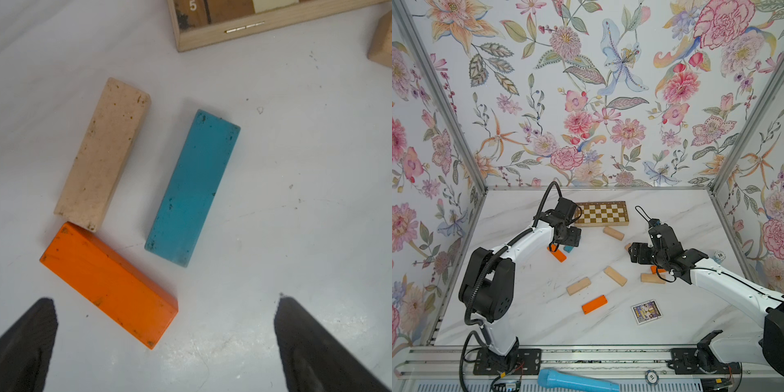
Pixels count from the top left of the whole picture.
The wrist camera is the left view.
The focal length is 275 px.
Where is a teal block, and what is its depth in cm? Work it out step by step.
Position in the image: (191, 189)
Opposite edges: (165, 259), (219, 117)
Apparent size = sqrt((219 - 165)^2 + (259 - 117)^2) = 152 px
Real size: about 8.9 cm
Depth = focal length * real size / apparent size = 275 * 8.9 / 152 = 16.1 cm
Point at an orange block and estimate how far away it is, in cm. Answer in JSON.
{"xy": [110, 285], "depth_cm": 17.2}
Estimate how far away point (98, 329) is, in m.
0.185
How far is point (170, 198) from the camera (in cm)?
17.3
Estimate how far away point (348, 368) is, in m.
0.064
